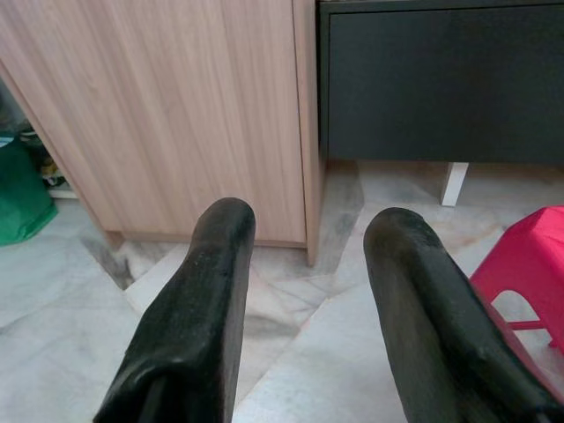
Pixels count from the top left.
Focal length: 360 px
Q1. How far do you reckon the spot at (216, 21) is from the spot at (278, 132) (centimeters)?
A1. 21.3

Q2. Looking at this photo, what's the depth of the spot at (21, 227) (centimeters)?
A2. 107.1

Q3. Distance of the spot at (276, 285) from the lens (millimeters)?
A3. 898

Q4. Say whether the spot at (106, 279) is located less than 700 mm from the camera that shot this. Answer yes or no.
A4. no

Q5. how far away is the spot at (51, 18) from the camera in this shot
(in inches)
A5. 23.2

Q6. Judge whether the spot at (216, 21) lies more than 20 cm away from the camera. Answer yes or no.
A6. yes

